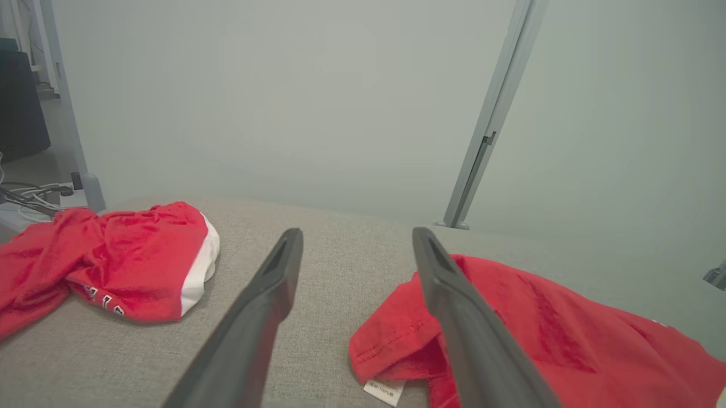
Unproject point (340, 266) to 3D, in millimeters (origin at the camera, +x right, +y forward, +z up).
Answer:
(-25, 320, -55)

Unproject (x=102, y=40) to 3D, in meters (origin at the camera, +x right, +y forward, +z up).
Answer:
(-0.551, 0.556, 0.378)

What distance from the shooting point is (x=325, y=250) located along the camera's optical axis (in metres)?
0.344

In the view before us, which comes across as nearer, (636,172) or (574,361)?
(574,361)

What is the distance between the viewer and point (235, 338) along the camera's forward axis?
2.43 inches

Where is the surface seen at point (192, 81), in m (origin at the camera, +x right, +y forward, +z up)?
(-0.376, 0.605, 0.303)

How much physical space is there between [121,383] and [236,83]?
60.8cm

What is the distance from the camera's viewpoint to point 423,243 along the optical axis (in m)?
0.094

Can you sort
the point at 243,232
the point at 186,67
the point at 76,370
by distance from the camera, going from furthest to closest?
1. the point at 186,67
2. the point at 243,232
3. the point at 76,370

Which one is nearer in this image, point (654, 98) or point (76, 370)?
point (76, 370)

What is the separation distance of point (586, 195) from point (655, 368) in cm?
72.2

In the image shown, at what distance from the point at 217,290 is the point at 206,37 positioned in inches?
22.69

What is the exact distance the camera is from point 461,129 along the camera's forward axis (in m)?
0.678

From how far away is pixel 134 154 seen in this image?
674 mm

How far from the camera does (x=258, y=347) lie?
65 millimetres

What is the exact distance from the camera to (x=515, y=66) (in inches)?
24.55

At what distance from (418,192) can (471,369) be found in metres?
0.711

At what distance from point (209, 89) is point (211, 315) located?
57.2 centimetres

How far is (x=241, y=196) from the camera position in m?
0.735

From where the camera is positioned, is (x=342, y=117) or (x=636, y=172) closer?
(x=342, y=117)

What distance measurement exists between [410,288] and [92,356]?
0.770ft

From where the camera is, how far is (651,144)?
27.59 inches

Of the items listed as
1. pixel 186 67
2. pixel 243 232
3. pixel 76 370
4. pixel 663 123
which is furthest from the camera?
pixel 663 123
